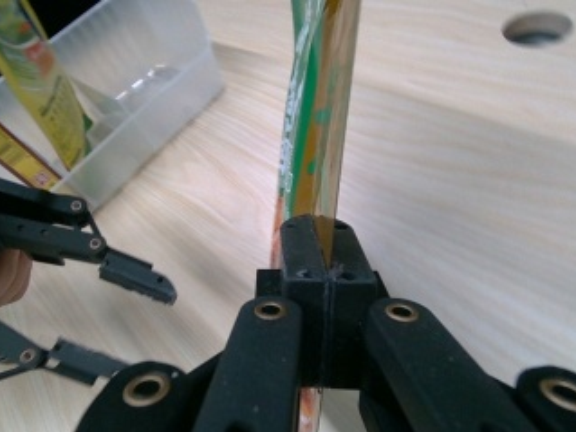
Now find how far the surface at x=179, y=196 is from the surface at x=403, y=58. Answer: 23.5 centimetres
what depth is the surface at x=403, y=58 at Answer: 35.6 centimetres
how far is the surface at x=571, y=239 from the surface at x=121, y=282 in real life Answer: 24.4 centimetres
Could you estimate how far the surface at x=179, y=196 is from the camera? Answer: 34.0 centimetres
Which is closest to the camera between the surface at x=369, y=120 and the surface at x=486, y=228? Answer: the surface at x=486, y=228
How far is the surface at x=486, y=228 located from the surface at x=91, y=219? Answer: 22.7 centimetres
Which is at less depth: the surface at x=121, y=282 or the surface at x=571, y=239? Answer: the surface at x=121, y=282
